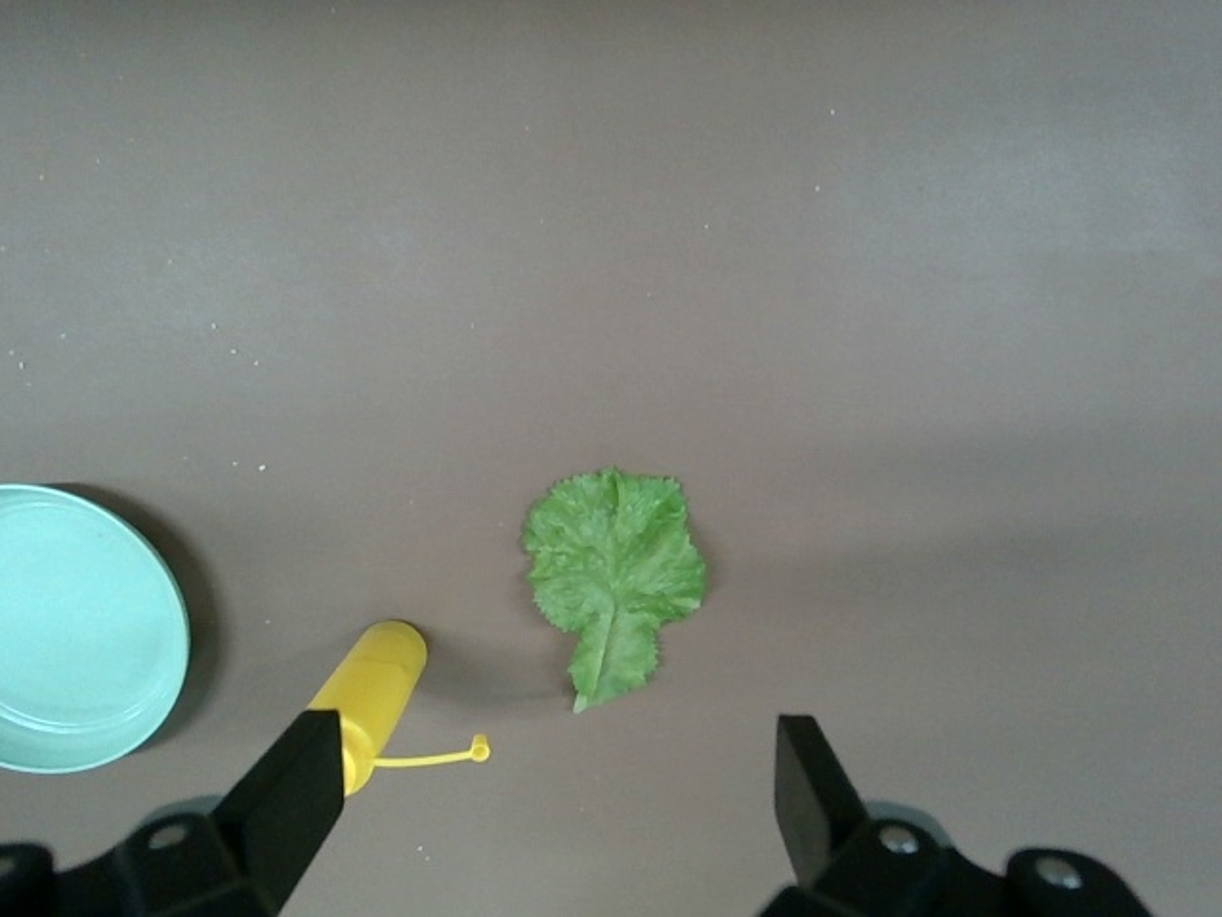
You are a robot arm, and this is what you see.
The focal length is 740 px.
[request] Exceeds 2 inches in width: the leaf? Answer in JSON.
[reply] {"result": true}
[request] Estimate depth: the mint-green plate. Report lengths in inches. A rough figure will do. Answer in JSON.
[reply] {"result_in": 20}
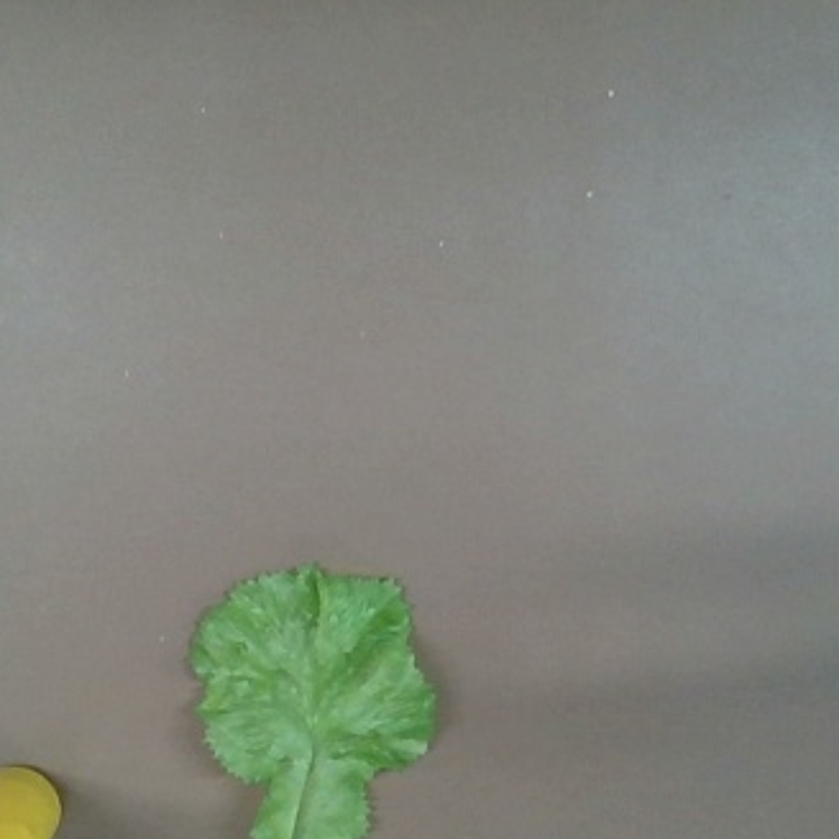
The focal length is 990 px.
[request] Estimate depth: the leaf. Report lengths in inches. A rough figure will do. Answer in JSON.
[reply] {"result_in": 19}
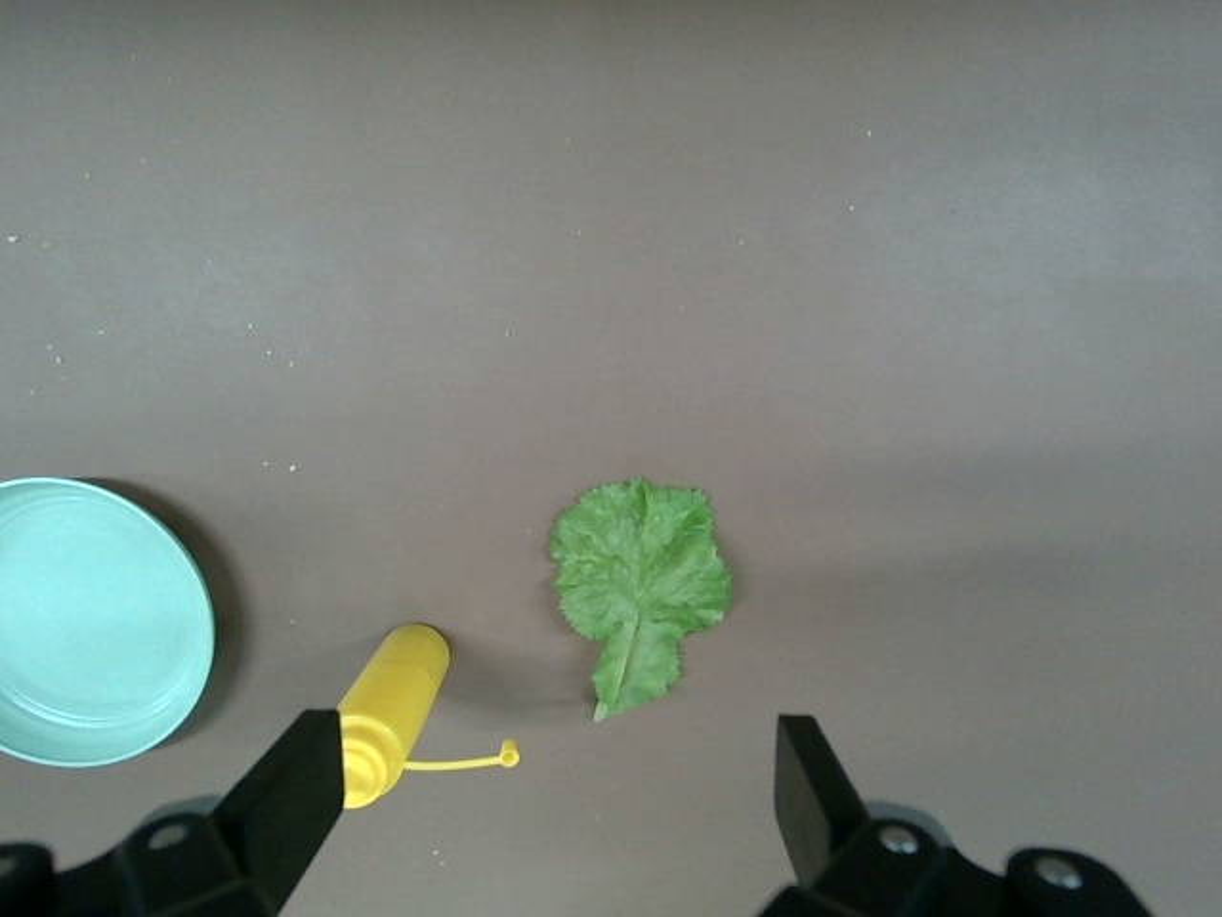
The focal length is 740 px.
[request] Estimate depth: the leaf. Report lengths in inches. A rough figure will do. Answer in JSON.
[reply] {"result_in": 20}
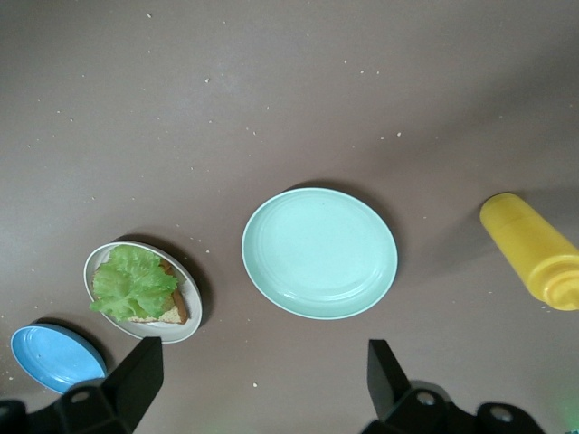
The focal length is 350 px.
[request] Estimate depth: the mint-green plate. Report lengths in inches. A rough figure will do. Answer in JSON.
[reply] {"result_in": 18}
